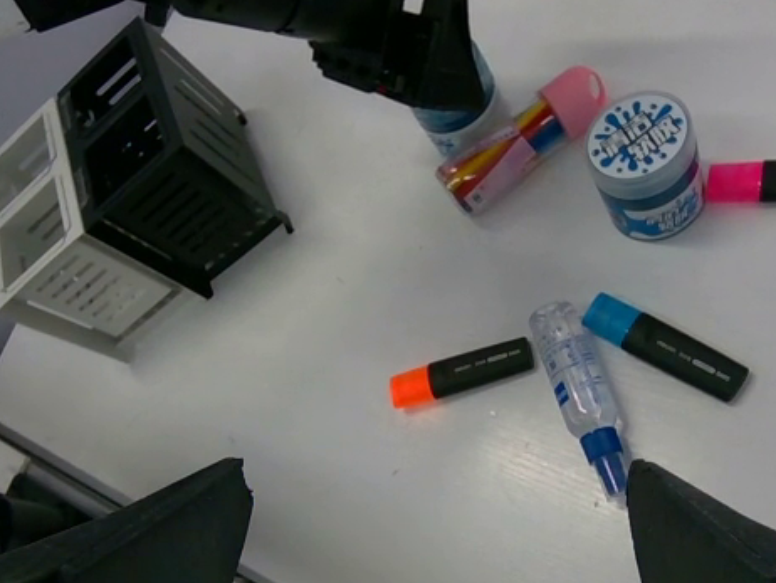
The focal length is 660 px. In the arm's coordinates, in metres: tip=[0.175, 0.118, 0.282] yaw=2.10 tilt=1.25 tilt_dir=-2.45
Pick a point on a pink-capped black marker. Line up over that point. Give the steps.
Pink-capped black marker: pixel (773, 180)
Going straight down, the gripper lands at: (659, 568)
Gap right in the image ~ 0.093 m
Gap up in the image ~ 0.224 m
Image right, in the arm's axes = (cos(yaw), sin(yaw)) = (cos(2.10), sin(2.10)) = (-0.505, 0.863)
Image up, in the arm's axes = (-sin(yaw), cos(yaw)) = (-0.863, -0.505)
Move = gap right * image right + gap up * image up = 0.093 * (-0.505, 0.863) + 0.224 * (-0.863, -0.505) = (-0.240, -0.033) m
New position = tip + move = (0.175, 0.118) + (-0.240, -0.033) = (-0.065, 0.085) m
Length of the move = sqrt((-0.240)**2 + (-0.033)**2) = 0.242 m
Lined up before the move (within 0.02 m)? 0.242 >= 0.02, so no
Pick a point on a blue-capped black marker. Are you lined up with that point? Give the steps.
Blue-capped black marker: pixel (645, 336)
Going straight down, the gripper lands at: (659, 568)
Gap right in the image ~ 0.008 m, after correcting for the viewing angle (in raw pixels, the point is left of the landing spot)
Gap up in the image ~ 0.136 m
Image right, in the arm's axes = (cos(yaw), sin(yaw)) = (cos(2.10), sin(2.10)) = (-0.505, 0.863)
Image up, in the arm's axes = (-sin(yaw), cos(yaw)) = (-0.863, -0.505)
Move = gap right * image right + gap up * image up = 0.008 * (-0.505, 0.863) + 0.136 * (-0.863, -0.505) = (-0.121, -0.062) m
New position = tip + move = (0.175, 0.118) + (-0.121, -0.062) = (0.054, 0.056) m
Length of the move = sqrt((-0.121)**2 + (-0.062)**2) = 0.136 m
Lined up (within 0.02 m)? 0.136 >= 0.02, so no
